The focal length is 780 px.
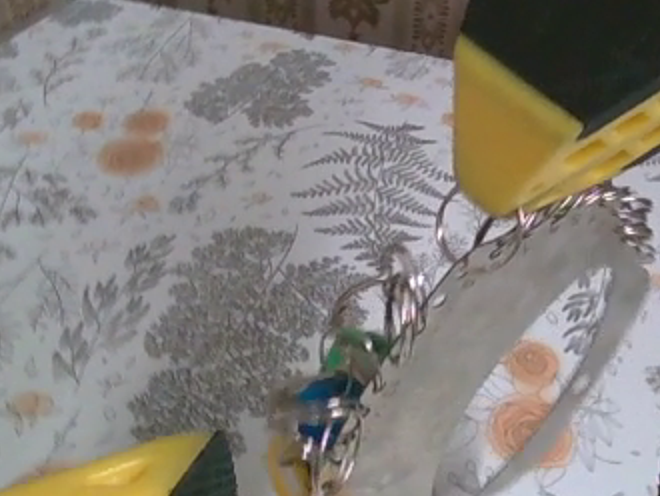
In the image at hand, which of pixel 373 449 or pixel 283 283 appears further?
pixel 283 283

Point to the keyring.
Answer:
(599, 331)

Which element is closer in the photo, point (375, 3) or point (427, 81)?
point (427, 81)

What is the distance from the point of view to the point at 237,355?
0.387 meters

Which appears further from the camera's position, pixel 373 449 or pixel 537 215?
pixel 373 449

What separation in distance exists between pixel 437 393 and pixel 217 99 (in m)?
0.409

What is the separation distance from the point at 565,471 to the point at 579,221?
18.2 centimetres

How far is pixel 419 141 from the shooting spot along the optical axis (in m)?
0.533

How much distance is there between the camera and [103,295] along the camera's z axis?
0.419 meters

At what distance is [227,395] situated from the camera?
369 mm

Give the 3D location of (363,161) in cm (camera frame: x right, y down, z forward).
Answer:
(2.2, -5.7, 51.3)

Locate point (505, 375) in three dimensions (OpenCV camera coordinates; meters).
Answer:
(0.084, 0.061, 0.373)

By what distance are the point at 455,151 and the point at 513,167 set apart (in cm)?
1.9

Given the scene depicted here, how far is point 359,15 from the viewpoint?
0.697 meters

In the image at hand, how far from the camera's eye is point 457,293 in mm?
181

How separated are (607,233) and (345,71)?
1.433 ft

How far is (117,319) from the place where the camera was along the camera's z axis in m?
0.405

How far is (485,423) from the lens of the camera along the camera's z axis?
354 mm
